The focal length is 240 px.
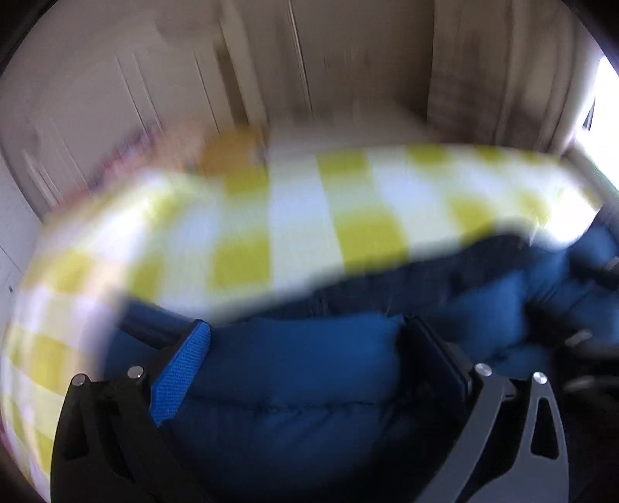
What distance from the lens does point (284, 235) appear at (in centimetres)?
20.3

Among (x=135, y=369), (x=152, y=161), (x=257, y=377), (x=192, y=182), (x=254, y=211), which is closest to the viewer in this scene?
(x=135, y=369)

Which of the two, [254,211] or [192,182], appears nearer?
[254,211]

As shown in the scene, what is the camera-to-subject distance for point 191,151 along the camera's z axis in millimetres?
625

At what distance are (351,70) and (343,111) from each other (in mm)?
201

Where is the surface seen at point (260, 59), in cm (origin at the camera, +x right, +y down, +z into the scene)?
(-17.1, -69.3, 63.6)

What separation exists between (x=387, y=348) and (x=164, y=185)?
30.8 cm

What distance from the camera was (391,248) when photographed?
0.589 feet

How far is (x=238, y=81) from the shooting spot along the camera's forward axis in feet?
2.177

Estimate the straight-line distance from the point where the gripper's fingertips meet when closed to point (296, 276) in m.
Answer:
0.049

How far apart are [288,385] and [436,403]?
0.214 ft

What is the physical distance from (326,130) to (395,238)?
0.591 metres

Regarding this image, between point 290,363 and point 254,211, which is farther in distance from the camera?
point 254,211

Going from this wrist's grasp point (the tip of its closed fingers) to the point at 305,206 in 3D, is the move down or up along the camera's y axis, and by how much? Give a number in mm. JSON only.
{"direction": "up", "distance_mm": 79}

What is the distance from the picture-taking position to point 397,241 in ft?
0.601

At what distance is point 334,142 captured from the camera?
597 mm

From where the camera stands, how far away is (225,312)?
0.163m

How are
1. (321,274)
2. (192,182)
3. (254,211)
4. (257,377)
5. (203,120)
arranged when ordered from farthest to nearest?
(203,120) > (192,182) > (254,211) > (321,274) > (257,377)

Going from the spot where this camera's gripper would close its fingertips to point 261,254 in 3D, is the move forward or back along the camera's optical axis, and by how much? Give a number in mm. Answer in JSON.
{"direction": "forward", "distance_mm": 63}

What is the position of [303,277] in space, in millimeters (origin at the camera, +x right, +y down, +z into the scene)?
(-3, 17, 173)

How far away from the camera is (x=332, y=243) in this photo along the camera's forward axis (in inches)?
7.49

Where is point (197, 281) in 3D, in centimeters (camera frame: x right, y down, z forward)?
(-9.2, 2.3, 18.4)

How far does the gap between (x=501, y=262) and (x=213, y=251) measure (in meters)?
0.228

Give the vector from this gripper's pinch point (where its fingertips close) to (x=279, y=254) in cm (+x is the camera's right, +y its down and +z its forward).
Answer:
(-2.3, -3.4, 6.0)

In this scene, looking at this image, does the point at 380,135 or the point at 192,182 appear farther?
the point at 380,135

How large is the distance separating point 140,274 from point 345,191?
22.3cm

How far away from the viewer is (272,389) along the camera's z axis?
0.089 m
